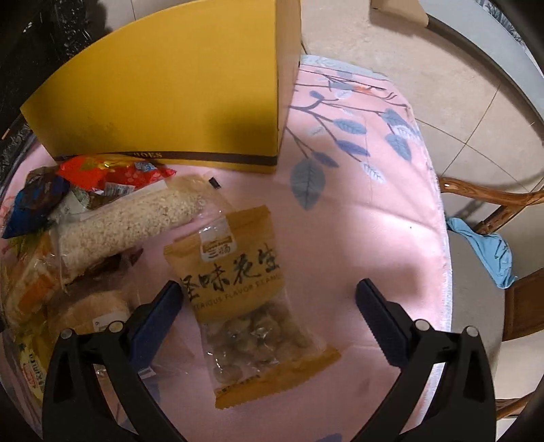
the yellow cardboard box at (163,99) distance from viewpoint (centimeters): 10
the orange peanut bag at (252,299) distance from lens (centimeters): 9
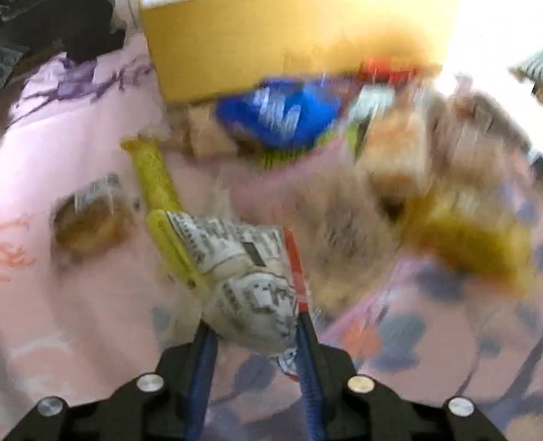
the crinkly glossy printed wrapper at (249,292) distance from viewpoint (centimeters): 10
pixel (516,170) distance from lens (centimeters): 27
